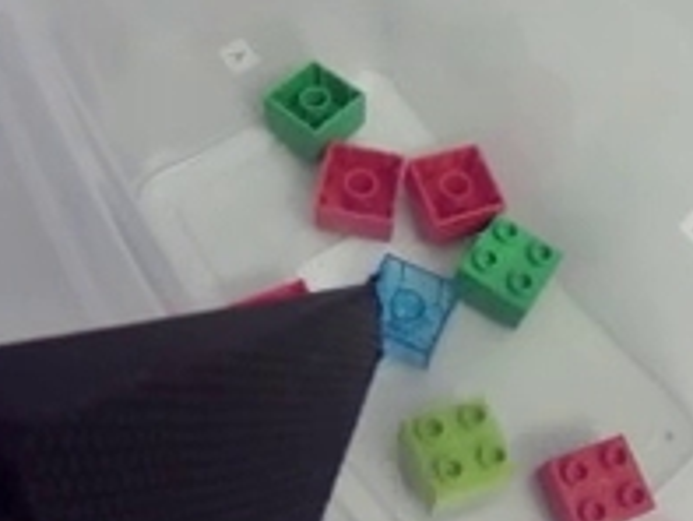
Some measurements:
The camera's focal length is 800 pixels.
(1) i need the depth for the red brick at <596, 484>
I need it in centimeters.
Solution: 27 centimeters.
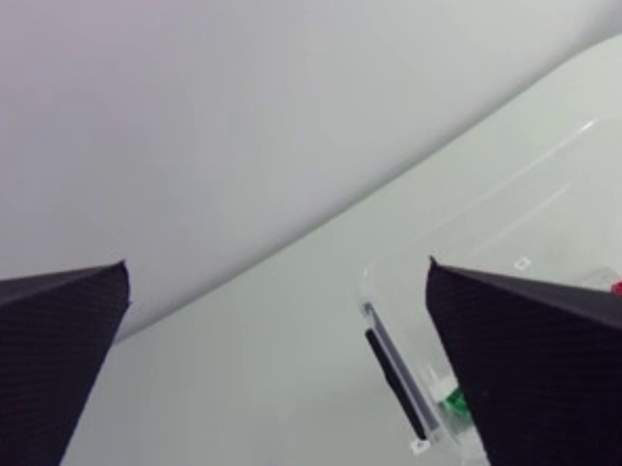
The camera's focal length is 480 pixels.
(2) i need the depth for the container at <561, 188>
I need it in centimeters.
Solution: 38 centimeters.
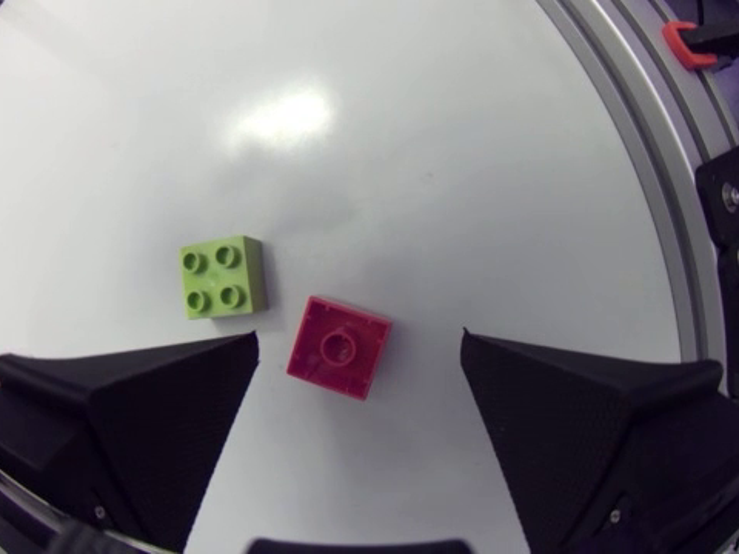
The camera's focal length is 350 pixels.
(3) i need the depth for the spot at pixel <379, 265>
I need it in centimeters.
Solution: 15 centimeters.
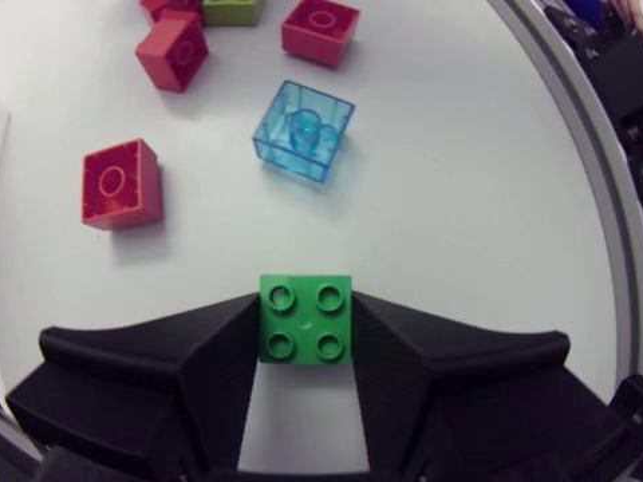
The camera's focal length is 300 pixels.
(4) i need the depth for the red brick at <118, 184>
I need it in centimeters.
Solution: 11 centimeters.
